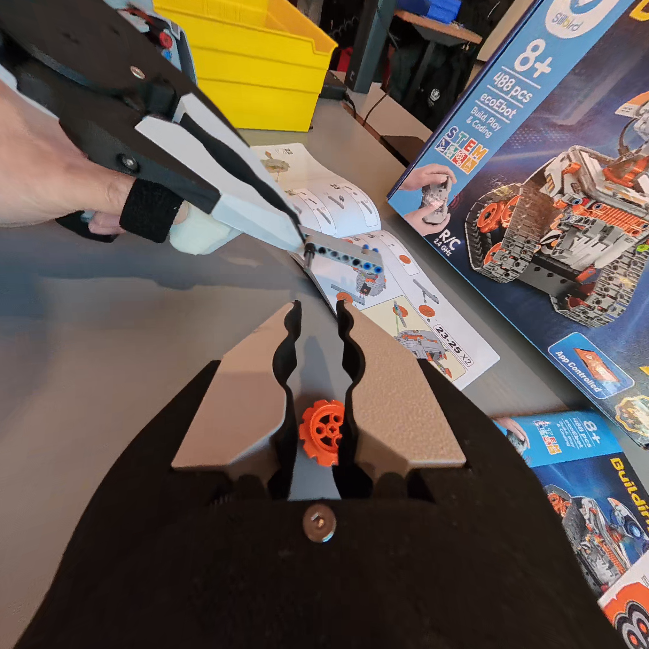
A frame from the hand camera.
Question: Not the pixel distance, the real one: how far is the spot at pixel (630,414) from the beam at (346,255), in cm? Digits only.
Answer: 25.1

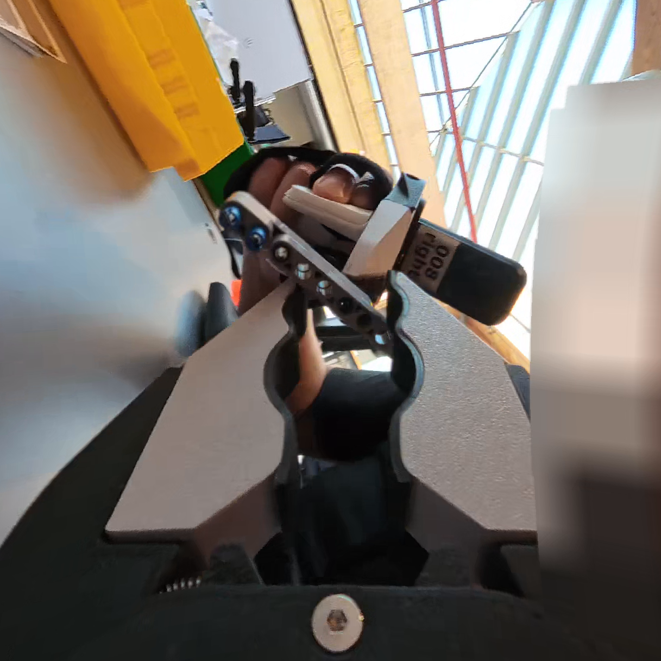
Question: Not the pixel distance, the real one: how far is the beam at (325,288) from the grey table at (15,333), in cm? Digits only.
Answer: 12.6

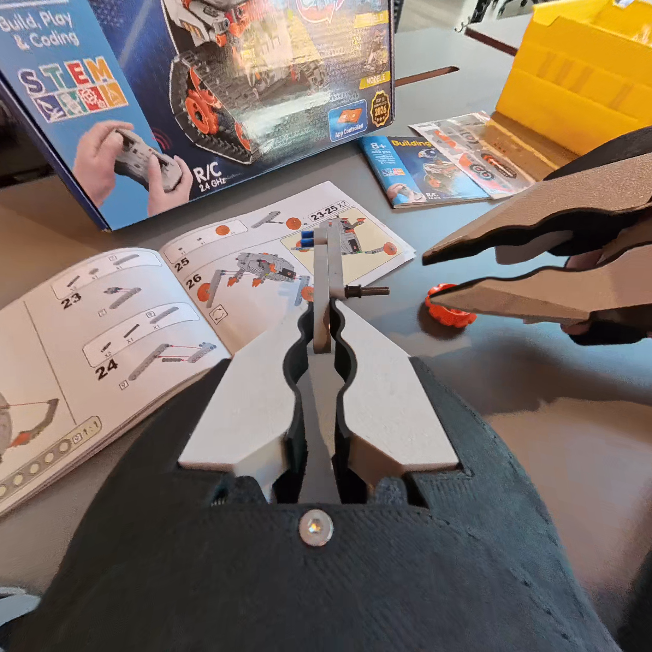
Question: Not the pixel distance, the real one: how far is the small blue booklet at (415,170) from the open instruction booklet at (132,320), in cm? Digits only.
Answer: 31.5

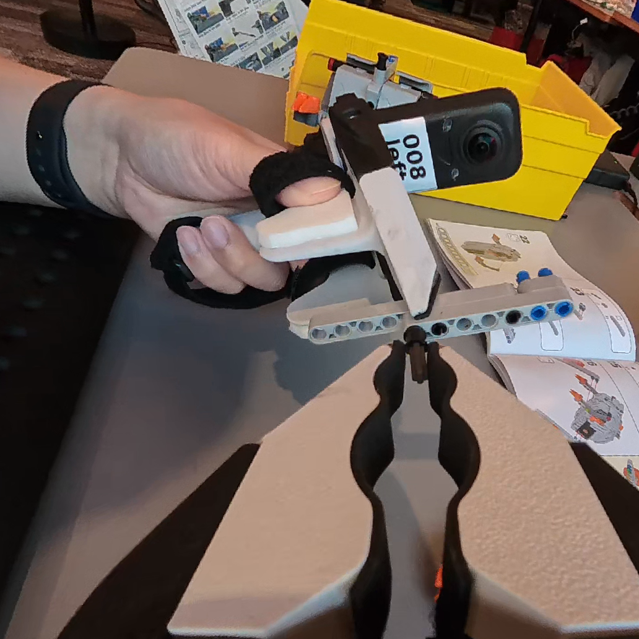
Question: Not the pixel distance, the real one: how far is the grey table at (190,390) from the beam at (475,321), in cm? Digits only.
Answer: 16.9

